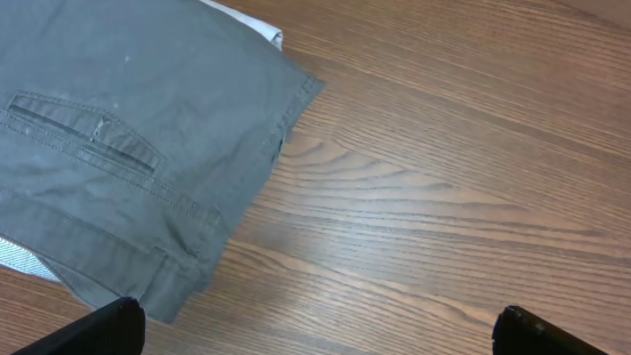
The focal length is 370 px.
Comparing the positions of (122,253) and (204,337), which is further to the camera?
(204,337)

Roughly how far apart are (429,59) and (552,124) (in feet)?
0.538

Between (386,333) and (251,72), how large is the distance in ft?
0.938

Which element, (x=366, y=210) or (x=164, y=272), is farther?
(x=366, y=210)

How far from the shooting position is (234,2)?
1.334ft

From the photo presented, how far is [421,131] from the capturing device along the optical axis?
0.408 m

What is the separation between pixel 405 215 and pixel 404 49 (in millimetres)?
186

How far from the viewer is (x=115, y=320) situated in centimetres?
8.2

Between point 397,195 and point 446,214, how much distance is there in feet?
0.190

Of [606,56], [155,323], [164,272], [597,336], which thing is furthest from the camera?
[606,56]

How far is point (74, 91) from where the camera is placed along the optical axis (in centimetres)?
31.1

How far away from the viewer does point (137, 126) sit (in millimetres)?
313

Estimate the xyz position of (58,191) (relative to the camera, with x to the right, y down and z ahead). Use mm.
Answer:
(-209, 11, 302)

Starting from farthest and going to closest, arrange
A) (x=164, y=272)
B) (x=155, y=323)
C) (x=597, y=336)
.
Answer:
1. (x=597, y=336)
2. (x=155, y=323)
3. (x=164, y=272)

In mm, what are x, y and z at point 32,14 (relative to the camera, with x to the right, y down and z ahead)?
(-231, -133, 309)

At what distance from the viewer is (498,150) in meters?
0.414

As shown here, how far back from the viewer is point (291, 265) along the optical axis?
37.3 cm

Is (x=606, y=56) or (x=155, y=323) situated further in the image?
(x=606, y=56)

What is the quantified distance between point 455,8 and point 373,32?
0.106m

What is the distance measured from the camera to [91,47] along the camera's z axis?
0.315m

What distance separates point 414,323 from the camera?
0.377 m

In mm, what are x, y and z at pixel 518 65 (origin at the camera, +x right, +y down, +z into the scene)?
(239, -131, 432)

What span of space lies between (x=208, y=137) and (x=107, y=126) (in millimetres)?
84
